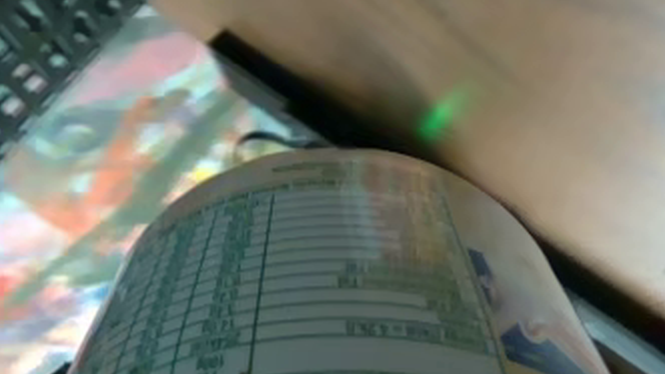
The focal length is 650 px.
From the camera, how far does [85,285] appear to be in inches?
46.51

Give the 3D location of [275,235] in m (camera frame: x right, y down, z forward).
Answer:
(-0.006, 0.005, 0.072)

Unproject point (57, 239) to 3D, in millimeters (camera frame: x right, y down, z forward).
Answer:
(-460, 87, 1074)

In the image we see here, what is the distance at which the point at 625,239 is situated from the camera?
0.324 metres

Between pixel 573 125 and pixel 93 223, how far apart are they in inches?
38.39

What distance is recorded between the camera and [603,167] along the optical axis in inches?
11.42

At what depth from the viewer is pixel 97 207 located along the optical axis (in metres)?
1.096

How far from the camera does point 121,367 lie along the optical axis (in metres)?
0.064

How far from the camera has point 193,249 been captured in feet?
0.246

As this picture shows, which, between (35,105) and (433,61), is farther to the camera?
(35,105)

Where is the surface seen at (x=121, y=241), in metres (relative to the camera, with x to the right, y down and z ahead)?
(-0.386, 0.098, 1.181)

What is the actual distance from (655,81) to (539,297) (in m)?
0.186

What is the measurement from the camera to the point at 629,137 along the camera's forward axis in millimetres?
261

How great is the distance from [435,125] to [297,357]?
336mm

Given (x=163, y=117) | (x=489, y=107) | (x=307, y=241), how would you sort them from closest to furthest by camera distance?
(x=307, y=241), (x=489, y=107), (x=163, y=117)

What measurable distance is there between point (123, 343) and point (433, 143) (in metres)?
0.351

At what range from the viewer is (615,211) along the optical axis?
1.020ft

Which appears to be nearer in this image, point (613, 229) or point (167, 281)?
point (167, 281)

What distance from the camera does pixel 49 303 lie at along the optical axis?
1.144 metres

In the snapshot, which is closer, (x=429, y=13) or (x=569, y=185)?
(x=429, y=13)

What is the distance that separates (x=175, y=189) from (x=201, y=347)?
46.21 inches

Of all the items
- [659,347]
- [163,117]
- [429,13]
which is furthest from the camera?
[163,117]
